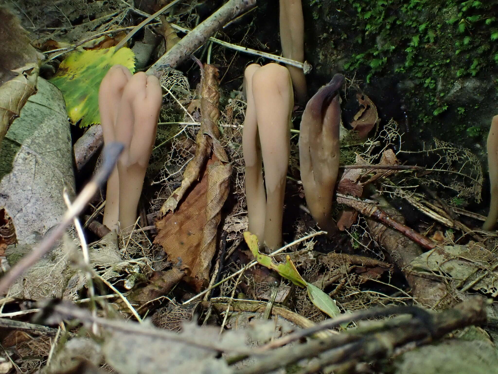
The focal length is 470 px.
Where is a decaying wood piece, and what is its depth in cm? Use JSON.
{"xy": [406, 256], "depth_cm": 13.8}
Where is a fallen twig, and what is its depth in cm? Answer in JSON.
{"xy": [387, 221], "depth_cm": 14.4}
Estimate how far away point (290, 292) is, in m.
0.130
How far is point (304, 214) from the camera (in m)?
0.153
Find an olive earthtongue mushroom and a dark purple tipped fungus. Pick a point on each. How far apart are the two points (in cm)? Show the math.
Olive earthtongue mushroom: pixel (272, 148), depth: about 12.5 cm
Dark purple tipped fungus: pixel (321, 151), depth: about 13.6 cm
Offset across the image: about 1.5 cm
Depth offset = 13.6 - 12.5 = 1.1 cm
Distance = sqrt(offset across the image^2 + depth offset^2) = sqrt(1.5^2 + 1.1^2) = 1.9 cm
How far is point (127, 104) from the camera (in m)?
0.130
